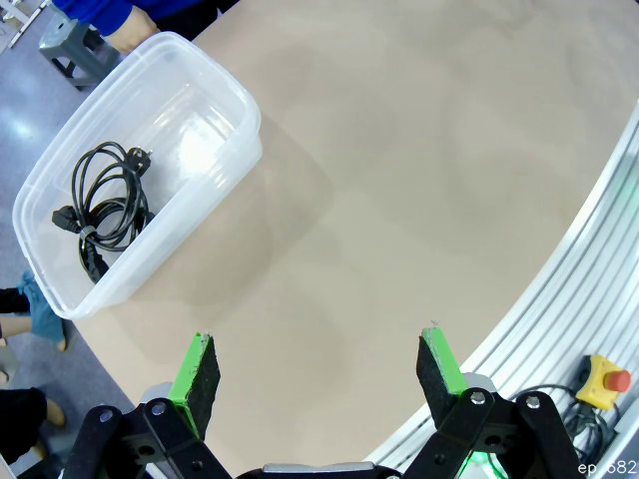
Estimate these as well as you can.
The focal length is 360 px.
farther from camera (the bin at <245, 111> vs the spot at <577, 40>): The spot at <577, 40>
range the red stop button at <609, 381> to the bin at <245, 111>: 66.3 centimeters
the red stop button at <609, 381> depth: 42.4 centimeters
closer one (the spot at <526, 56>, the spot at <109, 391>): The spot at <526, 56>
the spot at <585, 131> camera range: 40.6 centimeters
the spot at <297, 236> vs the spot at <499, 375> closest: The spot at <297, 236>
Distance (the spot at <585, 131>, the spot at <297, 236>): 44.4 centimeters
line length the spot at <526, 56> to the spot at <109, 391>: 184.1 centimeters
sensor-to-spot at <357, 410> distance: 40.4 centimeters
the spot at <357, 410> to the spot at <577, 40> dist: 66.7 centimeters
